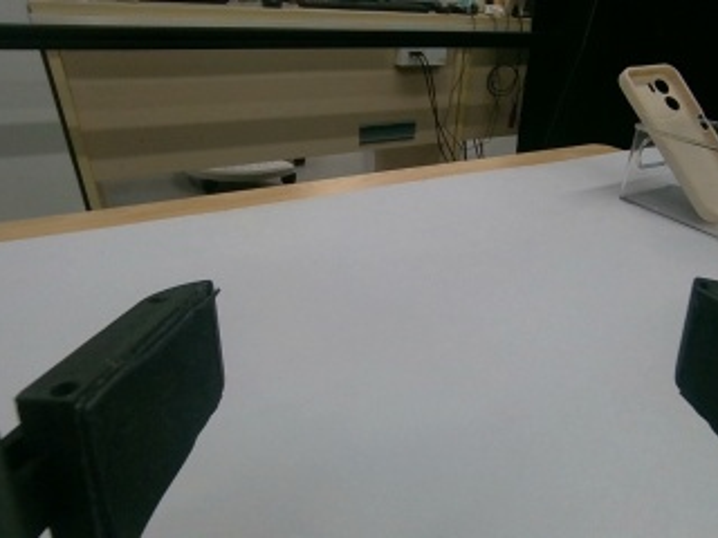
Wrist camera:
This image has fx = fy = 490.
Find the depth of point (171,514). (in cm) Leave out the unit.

18.1

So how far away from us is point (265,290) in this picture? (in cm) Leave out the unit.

31.7

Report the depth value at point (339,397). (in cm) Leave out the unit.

23.3

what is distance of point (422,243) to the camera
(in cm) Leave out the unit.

37.9

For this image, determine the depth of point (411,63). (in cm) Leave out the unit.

152.8

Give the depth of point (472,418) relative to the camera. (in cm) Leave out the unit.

22.0

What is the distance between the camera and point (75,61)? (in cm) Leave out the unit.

120.3

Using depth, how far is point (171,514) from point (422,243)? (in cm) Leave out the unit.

25.5

